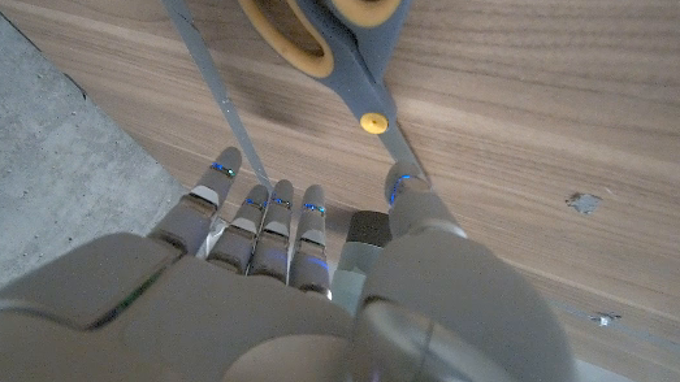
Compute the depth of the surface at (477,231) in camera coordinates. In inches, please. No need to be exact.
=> around 11 in
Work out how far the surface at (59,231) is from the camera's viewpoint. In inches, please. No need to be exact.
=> around 14 in
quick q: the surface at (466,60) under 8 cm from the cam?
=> no
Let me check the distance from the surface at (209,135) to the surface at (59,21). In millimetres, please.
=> around 143 mm
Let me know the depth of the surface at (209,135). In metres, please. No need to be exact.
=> around 0.32 m
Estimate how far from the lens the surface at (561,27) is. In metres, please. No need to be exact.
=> around 0.12 m
